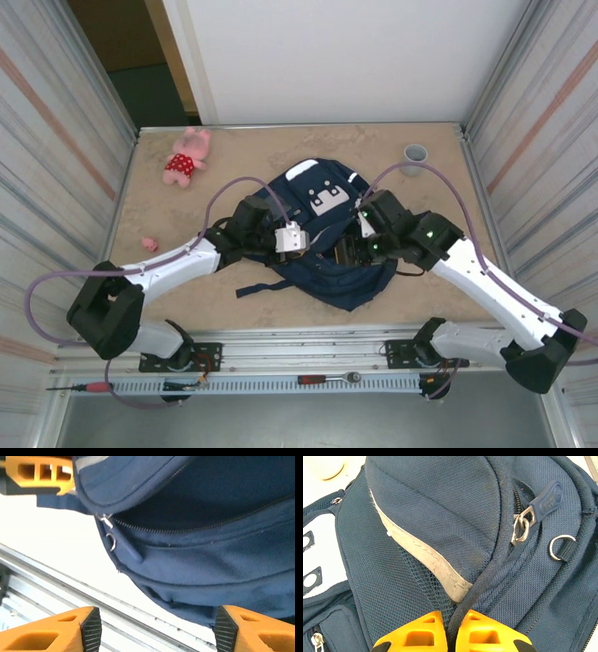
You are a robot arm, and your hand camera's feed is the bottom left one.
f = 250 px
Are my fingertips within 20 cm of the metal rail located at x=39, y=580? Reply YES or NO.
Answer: NO.
